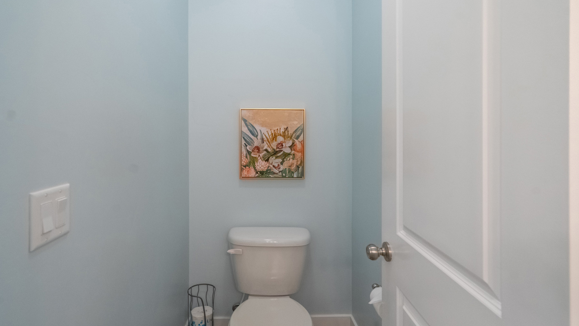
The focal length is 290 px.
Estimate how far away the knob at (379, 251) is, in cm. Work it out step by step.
Endpoints: (365, 251), (392, 251)
Actual size ≈ 9.0 cm
Size in pixels = 392 − 365 = 27 px
Distance from the camera = focal length × actual size ÷ size in pixels = 290 × 9.0 ÷ 27 = 96.7 cm
